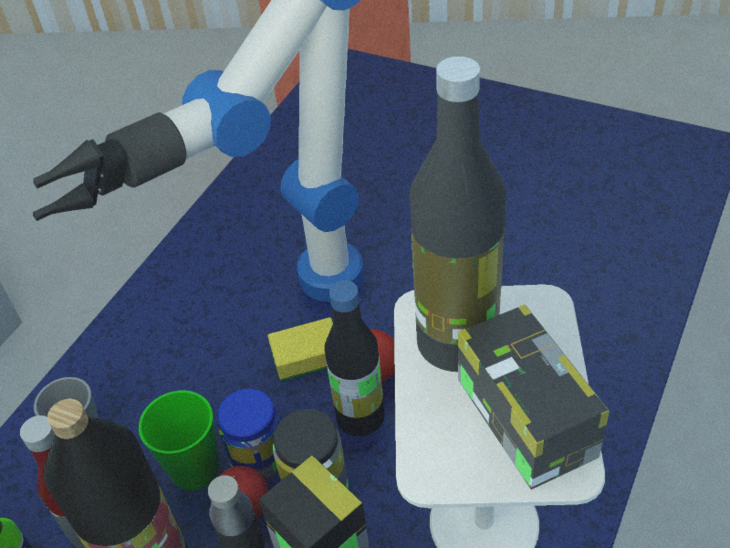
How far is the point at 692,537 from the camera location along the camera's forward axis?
1951 millimetres

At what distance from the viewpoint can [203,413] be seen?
104.6 cm

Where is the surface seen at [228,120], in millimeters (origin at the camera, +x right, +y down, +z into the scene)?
(-145, -164, 969)

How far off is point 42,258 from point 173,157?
1.877 m

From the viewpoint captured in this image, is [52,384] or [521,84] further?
[521,84]

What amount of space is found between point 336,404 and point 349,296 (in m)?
0.182

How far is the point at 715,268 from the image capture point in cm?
245.8

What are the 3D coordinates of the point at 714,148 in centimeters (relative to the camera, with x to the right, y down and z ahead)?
(53.9, -19.4, 140.6)

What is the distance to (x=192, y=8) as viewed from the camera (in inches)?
133.72

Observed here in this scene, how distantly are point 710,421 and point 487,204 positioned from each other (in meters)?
1.666

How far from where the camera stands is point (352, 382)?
1.019 m

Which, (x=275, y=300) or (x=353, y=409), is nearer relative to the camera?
(x=353, y=409)

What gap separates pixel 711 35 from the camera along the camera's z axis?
3189 millimetres

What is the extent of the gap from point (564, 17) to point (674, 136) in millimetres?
2037

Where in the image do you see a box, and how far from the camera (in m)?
[530,395], 0.721 m

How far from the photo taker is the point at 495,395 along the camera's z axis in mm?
741

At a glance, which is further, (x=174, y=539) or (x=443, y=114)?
(x=174, y=539)

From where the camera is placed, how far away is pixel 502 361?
0.746 m

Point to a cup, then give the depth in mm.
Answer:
(179, 431), 1076 mm
